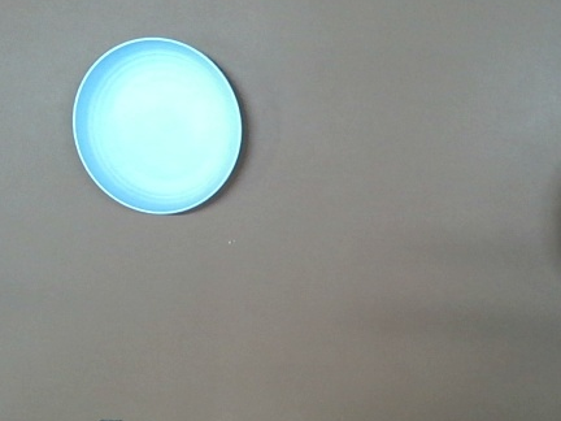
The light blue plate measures 0.20 m across.
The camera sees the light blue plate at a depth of 0.60 m.
